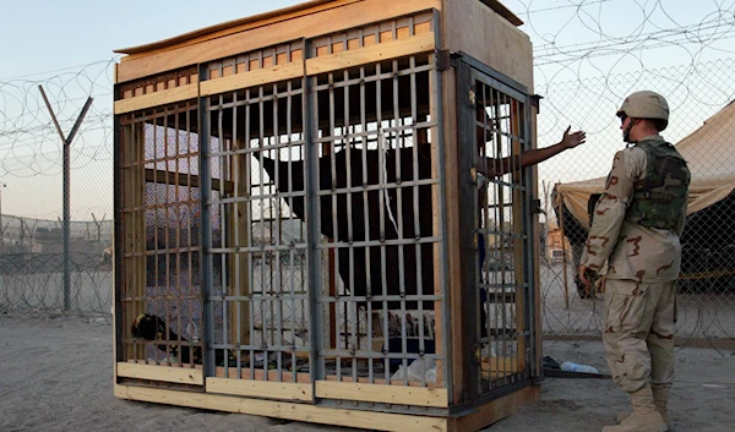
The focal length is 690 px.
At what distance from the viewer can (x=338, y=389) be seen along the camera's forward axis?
417 cm

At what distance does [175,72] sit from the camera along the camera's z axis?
511 cm

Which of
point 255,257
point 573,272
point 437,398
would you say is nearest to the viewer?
point 437,398

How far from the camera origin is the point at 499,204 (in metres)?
4.53

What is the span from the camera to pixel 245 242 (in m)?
5.97

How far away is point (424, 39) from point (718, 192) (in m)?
7.23

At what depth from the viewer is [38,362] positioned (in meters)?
7.38

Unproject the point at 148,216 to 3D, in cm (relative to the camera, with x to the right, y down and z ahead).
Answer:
(-172, 0, 539)

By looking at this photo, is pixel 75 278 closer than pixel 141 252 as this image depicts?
No

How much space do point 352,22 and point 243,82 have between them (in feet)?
2.98

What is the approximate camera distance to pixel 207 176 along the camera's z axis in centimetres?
494

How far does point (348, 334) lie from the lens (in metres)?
6.13

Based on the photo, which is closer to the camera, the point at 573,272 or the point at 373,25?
the point at 373,25

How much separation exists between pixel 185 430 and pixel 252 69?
7.96 ft

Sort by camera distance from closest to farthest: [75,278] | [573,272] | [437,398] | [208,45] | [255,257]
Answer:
[437,398] → [208,45] → [255,257] → [573,272] → [75,278]

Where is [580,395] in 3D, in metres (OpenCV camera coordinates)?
(1.53, 1.30, 4.94)

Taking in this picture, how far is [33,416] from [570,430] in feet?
12.2

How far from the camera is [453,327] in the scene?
12.6 ft

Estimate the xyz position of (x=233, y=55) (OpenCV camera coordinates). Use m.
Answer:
(-0.93, -1.11, 4.76)

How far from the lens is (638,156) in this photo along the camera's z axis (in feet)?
12.4

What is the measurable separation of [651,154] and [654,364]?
119 centimetres

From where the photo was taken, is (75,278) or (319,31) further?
(75,278)

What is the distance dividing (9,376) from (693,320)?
317 inches
